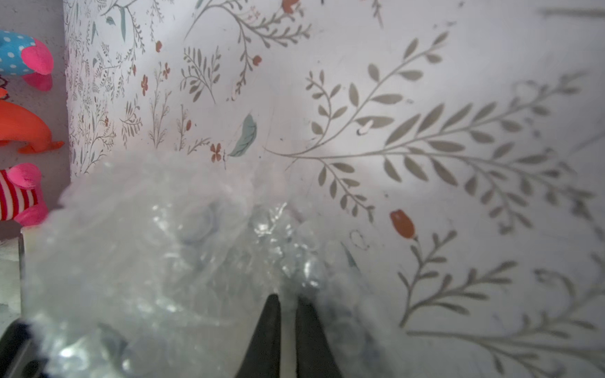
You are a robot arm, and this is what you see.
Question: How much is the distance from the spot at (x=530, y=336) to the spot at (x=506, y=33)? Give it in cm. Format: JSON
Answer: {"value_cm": 7.6}

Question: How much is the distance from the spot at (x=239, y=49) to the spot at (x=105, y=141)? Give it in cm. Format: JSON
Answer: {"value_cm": 27.5}

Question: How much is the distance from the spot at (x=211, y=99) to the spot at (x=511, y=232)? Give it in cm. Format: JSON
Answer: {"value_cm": 15.3}

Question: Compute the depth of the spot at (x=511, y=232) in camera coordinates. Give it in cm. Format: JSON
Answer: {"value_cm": 6.7}

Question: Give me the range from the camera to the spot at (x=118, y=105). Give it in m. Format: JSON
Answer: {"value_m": 0.251}

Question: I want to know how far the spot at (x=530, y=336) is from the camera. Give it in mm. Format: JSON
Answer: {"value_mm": 67}

